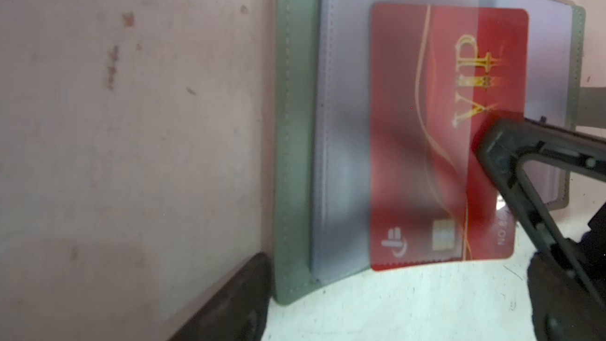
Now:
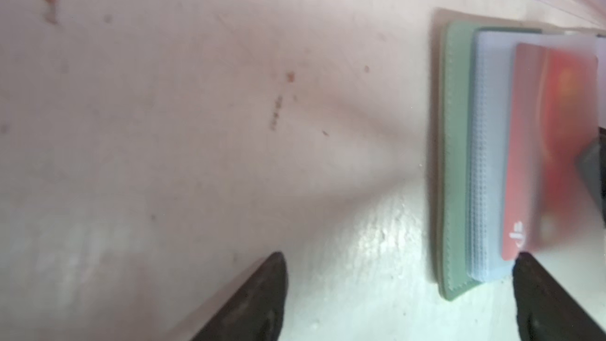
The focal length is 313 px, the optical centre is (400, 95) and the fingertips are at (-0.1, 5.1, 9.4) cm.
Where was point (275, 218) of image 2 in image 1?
[129, 200]
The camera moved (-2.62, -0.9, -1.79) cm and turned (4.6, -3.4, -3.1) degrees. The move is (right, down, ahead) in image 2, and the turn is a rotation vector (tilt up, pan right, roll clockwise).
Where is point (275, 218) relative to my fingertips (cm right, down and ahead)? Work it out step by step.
In image 1: (129, 200)
Lens distortion: small
Without the rotation = (129, 200) rotated by (-4.6, 3.4, 3.1) degrees = (147, 209)
Disparity in x = 147 - 275 = -128 px
Pixels from centre = 147 - 400 = -253 px
Depth = (focal length * move right - pixels from centre * move ahead) / disparity = (313 * (-2.62) - (-253) * (-1.79)) / (-128) = (-820.06 - 452.87) / (-128) = -1272.93 / (-128) = 9.9 cm
Right of the camera ~ -4.0 cm
Down from the camera ~ 3.7 cm
From the fingertips = (right, down, depth) - fingertips = (-4.0, 3.7, 9.9) - (-0.1, 5.1, 9.4) = (-3.9, -1.4, 0.5) cm
Between the fingers? maybe
